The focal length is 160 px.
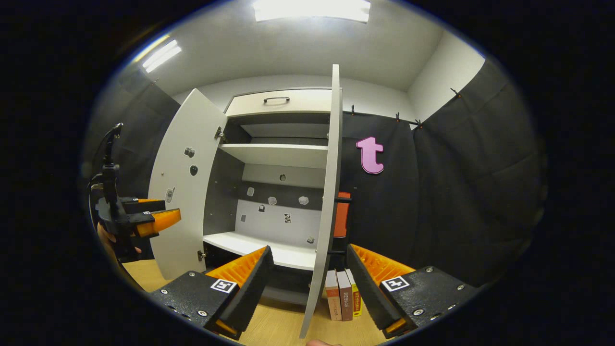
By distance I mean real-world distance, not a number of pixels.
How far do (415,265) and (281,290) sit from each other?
387mm

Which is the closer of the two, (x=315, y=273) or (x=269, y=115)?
(x=315, y=273)

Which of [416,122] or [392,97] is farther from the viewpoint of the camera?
[392,97]

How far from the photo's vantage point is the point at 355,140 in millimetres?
432

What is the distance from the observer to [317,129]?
0.292m

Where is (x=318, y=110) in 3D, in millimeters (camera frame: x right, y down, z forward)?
(17, -123, 230)

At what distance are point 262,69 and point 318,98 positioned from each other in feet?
3.579

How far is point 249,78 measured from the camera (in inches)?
38.22

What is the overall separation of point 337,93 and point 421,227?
0.460 metres

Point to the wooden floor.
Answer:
[274,327]

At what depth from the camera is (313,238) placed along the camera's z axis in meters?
0.285

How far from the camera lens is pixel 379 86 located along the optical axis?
2.820 feet

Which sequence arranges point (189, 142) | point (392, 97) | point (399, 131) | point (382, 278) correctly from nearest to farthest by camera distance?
1. point (382, 278)
2. point (189, 142)
3. point (399, 131)
4. point (392, 97)

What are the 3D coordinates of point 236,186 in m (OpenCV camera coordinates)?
(-0.160, 0.024, 0.315)

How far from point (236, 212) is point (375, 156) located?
405 mm

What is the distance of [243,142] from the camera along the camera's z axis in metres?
0.330

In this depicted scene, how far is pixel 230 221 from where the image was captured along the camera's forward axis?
295 mm

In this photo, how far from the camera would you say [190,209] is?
0.623 ft
